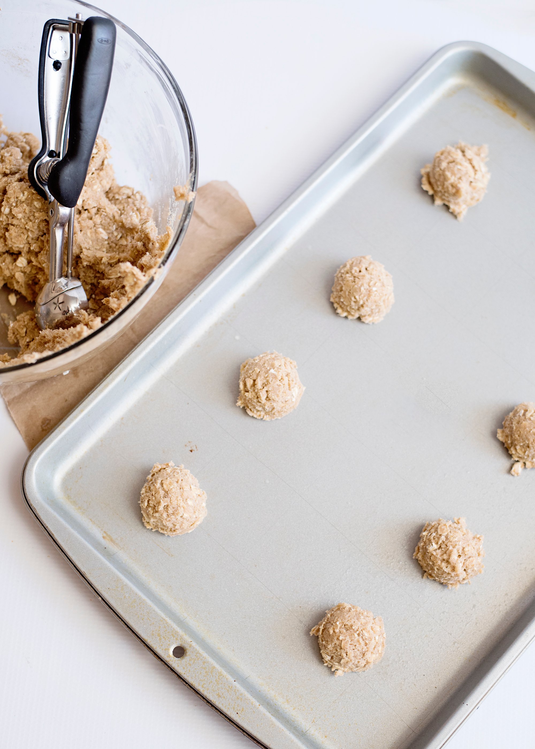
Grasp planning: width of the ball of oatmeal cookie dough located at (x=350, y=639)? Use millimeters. My estimate is 42 mm.
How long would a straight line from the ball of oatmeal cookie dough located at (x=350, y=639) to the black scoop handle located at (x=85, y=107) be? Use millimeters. It comes to 355 mm.
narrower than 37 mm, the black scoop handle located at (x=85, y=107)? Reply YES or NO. YES.
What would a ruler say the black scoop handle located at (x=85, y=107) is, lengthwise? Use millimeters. I make the black scoop handle located at (x=85, y=107) about 108 mm.
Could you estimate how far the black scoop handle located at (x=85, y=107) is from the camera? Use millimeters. It's 430 mm away.
